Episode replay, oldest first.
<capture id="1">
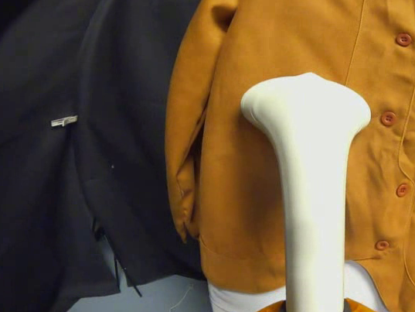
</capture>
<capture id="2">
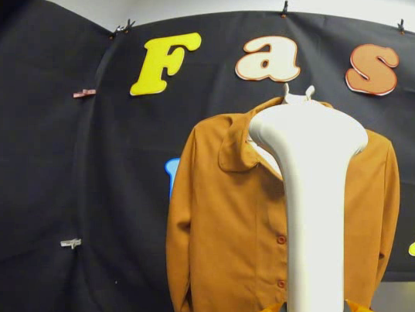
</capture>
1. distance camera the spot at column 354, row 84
The camera is 76 centimeters from the spot at column 354, row 84.
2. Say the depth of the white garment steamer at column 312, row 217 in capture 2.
Roughly 11 centimeters.
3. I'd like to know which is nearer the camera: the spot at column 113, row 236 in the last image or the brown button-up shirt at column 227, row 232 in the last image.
The nearer one is the brown button-up shirt at column 227, row 232 in the last image.
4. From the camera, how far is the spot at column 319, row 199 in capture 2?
About 11 centimeters from the camera.
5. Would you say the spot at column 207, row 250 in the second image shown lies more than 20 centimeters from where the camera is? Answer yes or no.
Yes
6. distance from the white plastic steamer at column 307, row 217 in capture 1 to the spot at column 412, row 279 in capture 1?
Around 23 centimeters.
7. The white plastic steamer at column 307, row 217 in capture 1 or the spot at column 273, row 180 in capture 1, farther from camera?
That's the spot at column 273, row 180 in capture 1.
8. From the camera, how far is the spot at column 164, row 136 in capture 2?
Approximately 93 centimeters.
